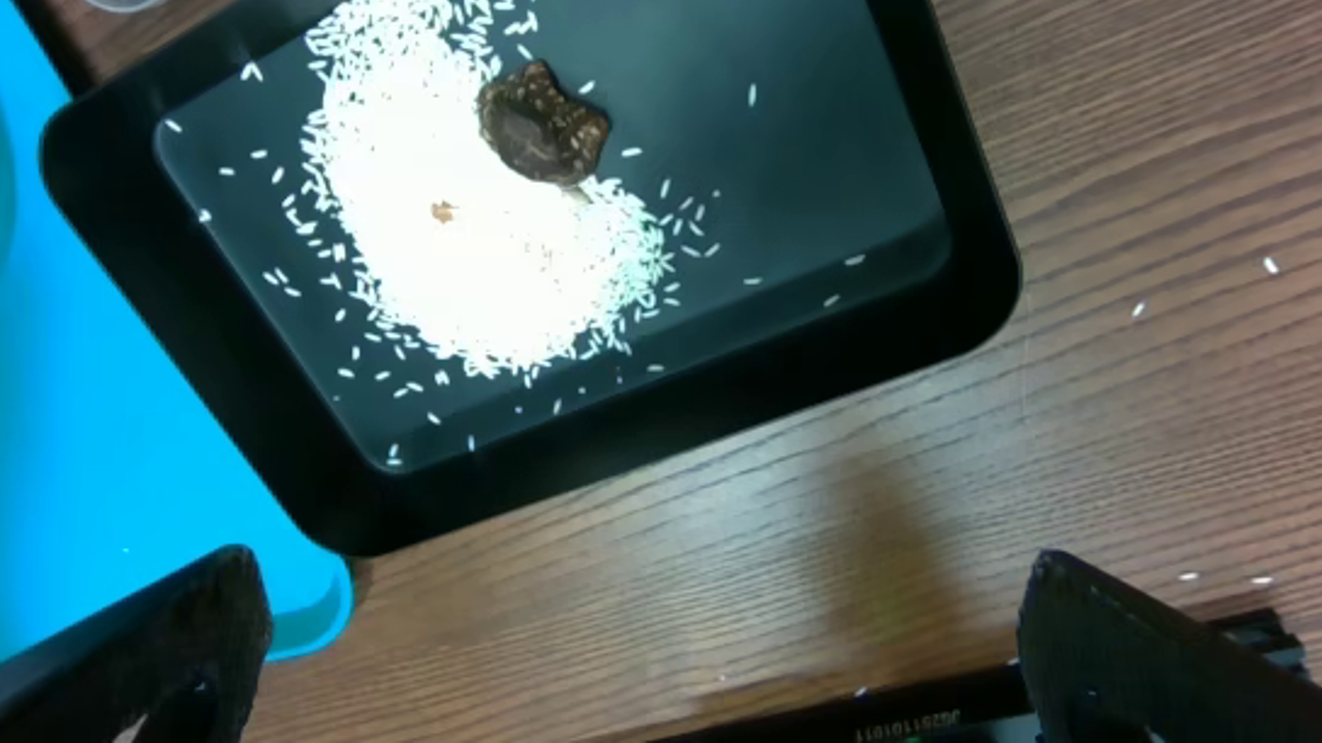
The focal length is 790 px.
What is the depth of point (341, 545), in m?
0.30
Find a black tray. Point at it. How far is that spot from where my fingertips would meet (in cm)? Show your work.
Where the fingertips would meet: pixel (637, 592), depth: about 9.5 cm
Black tray: pixel (844, 168), depth: about 26.3 cm
Forward = object depth - fingertip depth = 26.3 - 9.5 = 16.8 cm
Right of the fingertips: about 6.8 cm
Down from the fingertips: about -8.0 cm
Total distance = sqrt(forward^2 + right^2 + down^2) = sqrt(16.8^2 + 6.8^2 + (-8.0)^2) = 19.8 cm
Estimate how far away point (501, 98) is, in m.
0.25
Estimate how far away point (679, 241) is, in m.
0.28
